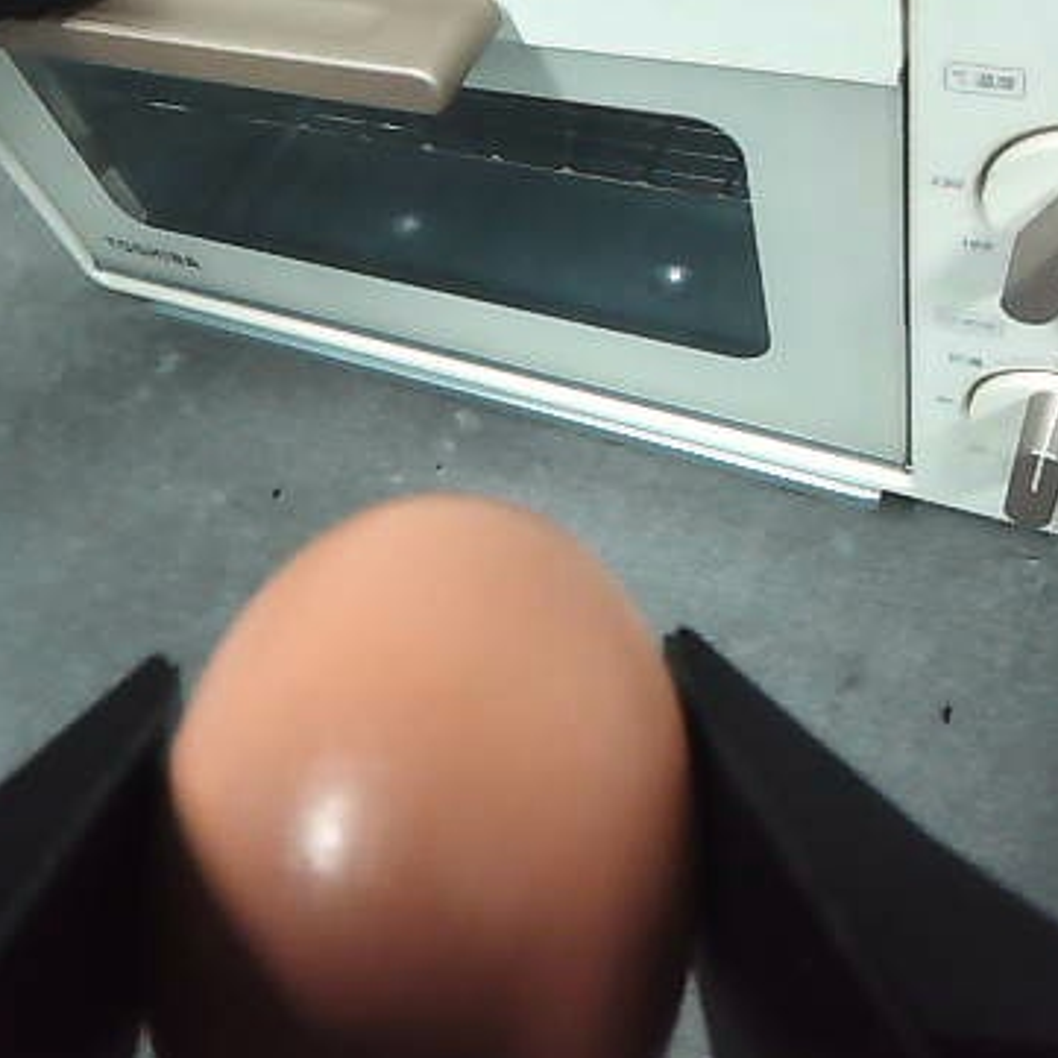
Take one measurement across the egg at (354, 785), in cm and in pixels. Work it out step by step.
Physical size ≈ 3.8 cm
Edge pixels: (168, 785), (687, 785)
Size in the image = 687 - 168 = 519 px
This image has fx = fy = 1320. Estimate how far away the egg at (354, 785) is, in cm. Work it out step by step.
Distance from the camera = focal length × physical size / size in the image = 1320 × 3.8 / 519 = 9.7 cm
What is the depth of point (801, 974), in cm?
8.1
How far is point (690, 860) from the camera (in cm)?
9.7
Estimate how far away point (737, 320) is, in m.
0.332
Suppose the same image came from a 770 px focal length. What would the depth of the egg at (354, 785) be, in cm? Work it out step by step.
Distance from the camera = focal length × physical size / size in the image = 770 × 3.8 / 519 = 5.6 cm
